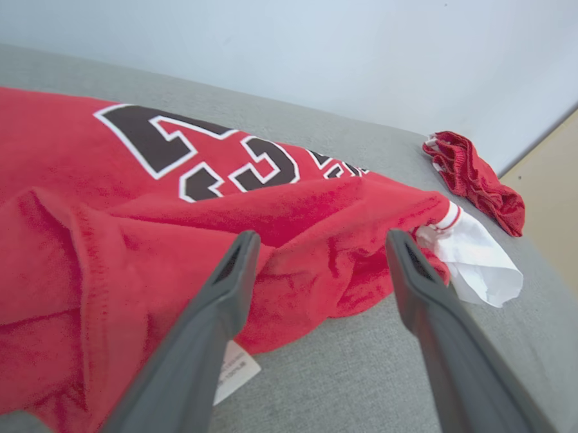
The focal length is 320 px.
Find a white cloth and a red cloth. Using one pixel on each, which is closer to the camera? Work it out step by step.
White cloth: pixel (488, 279), depth ≈ 28.7 cm
Red cloth: pixel (468, 174), depth ≈ 44.7 cm
Compare the depths: 28.7 < 44.7
Closer: white cloth
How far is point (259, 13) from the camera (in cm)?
49.8
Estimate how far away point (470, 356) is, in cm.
6.3
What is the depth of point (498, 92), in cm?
91.1
